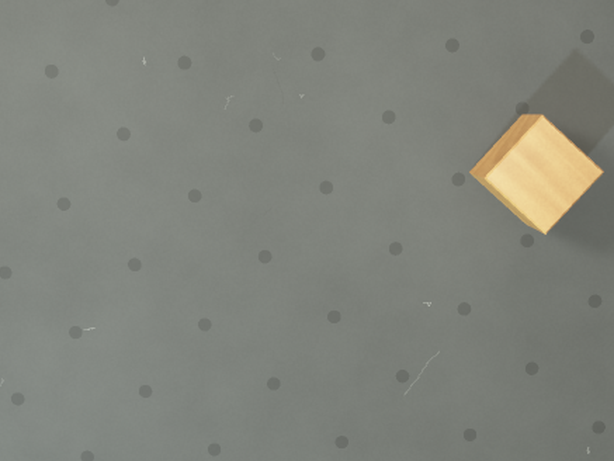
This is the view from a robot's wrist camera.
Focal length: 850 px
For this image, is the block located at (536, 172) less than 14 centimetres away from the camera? Nope
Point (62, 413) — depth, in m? About 0.282 metres.
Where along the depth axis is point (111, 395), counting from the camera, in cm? Looks like 28.1 centimetres.
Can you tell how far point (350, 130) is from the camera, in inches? It's roughly 10.6 inches from the lens.
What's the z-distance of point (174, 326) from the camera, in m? Point (174, 326) sits about 0.278 metres away.
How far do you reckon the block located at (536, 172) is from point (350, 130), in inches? I'd say 2.3 inches.
